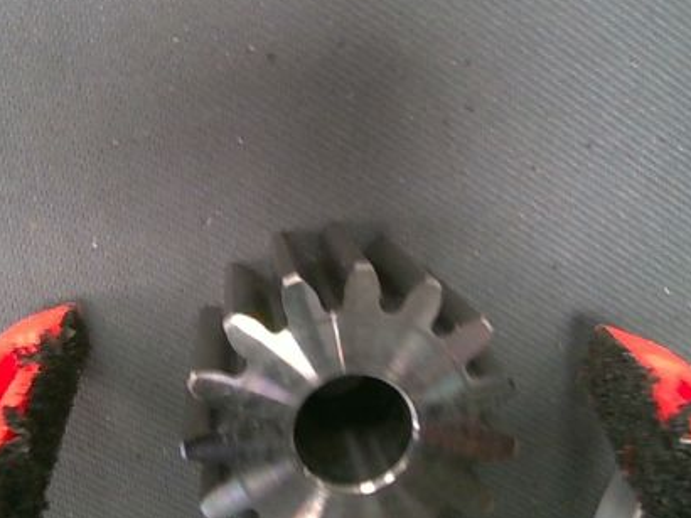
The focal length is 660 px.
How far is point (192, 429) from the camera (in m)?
0.081
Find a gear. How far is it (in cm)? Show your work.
Location: (344, 383)
Opposite edges: (191, 404), (498, 404)
Span in the image = 498 − 191 = 307 px
Physical span ≈ 3.8 cm
Depth = focal length × physical span / span in the image = 660 × 3.8 / 307 = 8.2 cm
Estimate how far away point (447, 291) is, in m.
0.090
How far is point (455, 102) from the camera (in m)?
0.100
